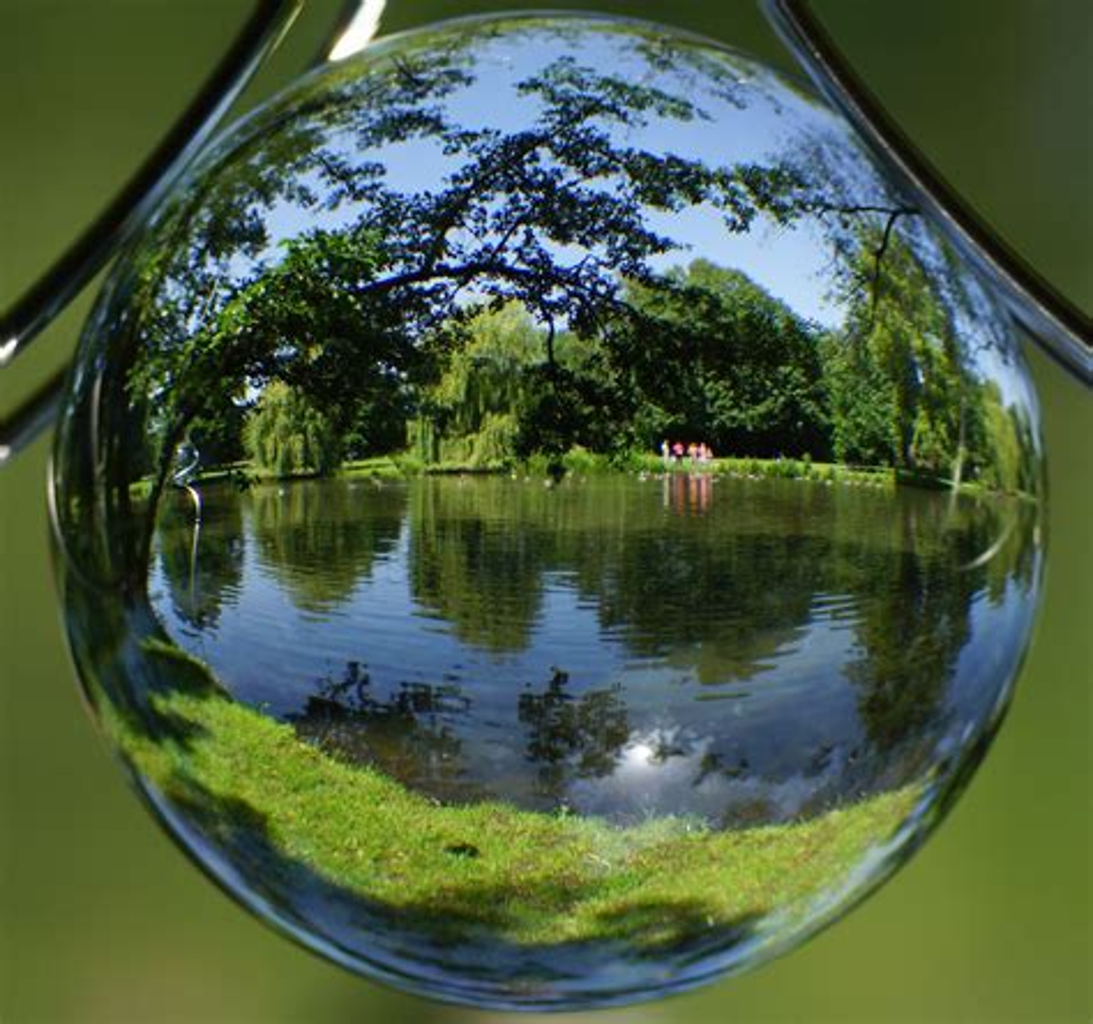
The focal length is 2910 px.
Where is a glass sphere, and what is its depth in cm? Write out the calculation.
Position in the image: (545, 515)
Opposite edges: (240, 128), (856, 896)
Apparent span = √((856 - 240)² + (896 - 128)²) = 985 px
Physical span ≈ 7.9 cm
Distance from the camera = focal length × physical span / apparent span = 2910 × 7.9 / 985 = 23.3 cm
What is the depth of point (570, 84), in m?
0.236
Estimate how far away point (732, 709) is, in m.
0.231
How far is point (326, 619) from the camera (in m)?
0.229
